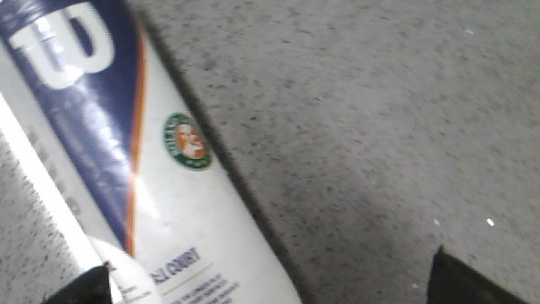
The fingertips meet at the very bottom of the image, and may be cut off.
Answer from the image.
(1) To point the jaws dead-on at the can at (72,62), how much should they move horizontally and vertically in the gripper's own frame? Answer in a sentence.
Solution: To center the can at (72,62) on the tool axis, the gripper moves 7.7 cm left and 5.1 cm up.
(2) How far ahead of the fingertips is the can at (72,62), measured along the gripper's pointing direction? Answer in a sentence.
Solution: Ignoring sideways offset, the can at (72,62) is ahead of the fingertips along the approach axis by 7.6 cm.
